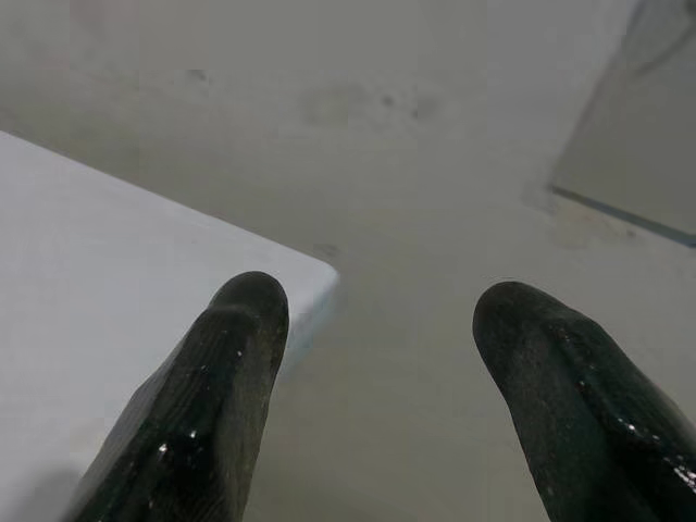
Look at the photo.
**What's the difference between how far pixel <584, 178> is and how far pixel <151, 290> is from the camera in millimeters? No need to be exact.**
Around 122 millimetres

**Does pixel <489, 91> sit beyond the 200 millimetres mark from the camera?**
Yes

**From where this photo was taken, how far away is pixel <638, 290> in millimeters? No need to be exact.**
Around 443 millimetres

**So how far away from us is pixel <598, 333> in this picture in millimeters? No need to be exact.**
Around 73 millimetres

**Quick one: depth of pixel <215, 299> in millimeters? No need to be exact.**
Around 87 millimetres

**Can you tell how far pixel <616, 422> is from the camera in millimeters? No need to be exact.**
Around 59 millimetres

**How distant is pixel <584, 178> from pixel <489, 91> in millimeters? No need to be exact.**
Around 124 millimetres

